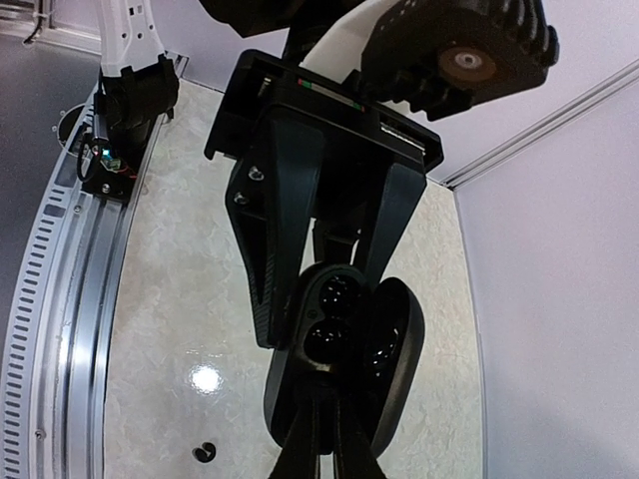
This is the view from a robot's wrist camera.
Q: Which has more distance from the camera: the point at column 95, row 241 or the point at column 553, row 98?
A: I'd go with the point at column 553, row 98.
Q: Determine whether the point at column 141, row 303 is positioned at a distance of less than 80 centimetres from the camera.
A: yes
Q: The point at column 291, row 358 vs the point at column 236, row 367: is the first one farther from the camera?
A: no
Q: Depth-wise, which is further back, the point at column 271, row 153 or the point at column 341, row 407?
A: That's the point at column 271, row 153.
